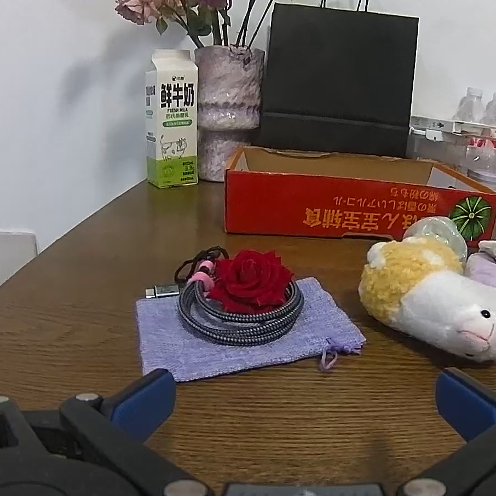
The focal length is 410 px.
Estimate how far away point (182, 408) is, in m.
0.201
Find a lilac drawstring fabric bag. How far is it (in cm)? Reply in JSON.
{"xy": [235, 360], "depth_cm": 23.7}
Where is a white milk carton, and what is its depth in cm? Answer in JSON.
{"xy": [172, 142], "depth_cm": 61.4}
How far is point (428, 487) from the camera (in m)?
0.060
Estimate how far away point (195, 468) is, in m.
0.166
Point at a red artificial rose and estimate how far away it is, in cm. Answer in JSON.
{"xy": [251, 279], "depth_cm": 27.6}
